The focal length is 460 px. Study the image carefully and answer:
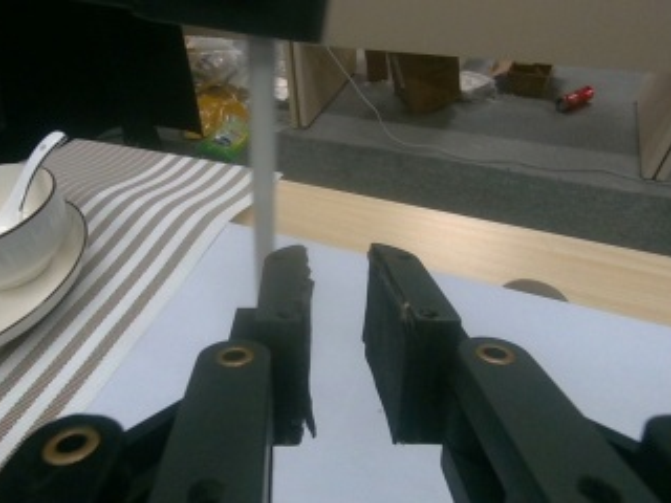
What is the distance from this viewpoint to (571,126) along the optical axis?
68.96 inches

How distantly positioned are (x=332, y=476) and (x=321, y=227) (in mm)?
225

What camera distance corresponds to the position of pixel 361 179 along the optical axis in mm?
1553

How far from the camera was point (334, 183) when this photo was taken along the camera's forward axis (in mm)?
1544

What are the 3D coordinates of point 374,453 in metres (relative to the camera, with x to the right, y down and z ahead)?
(0.021, 0.111, 0.251)

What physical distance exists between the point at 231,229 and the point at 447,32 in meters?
1.287

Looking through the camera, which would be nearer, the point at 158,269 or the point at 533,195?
the point at 158,269

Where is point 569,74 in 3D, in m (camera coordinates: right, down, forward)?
(1.003, -0.765, 2.051)

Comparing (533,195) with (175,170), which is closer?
(175,170)

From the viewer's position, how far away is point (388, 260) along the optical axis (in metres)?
0.096

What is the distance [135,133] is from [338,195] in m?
1.335

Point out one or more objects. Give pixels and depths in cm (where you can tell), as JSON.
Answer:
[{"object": "striped placemat", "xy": [133, 252], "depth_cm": 37.2}, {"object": "saucer", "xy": [5, 315]}]

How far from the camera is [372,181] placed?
154.5cm

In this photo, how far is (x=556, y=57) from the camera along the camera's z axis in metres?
1.371

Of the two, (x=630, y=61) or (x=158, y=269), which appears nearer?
(x=158, y=269)

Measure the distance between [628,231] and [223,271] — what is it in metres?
1.337

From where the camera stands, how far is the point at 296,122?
1.800 meters

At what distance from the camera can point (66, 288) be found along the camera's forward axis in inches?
12.32
